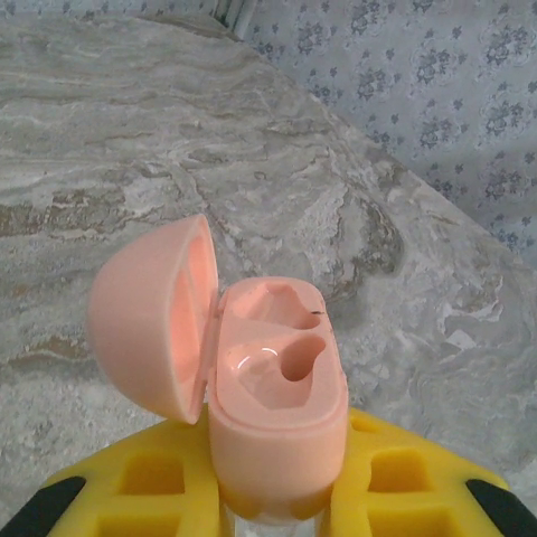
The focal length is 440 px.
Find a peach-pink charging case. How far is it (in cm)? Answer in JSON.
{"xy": [166, 340], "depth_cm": 5.6}
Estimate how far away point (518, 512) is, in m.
0.054
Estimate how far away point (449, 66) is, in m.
0.570
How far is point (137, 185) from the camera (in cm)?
33.6
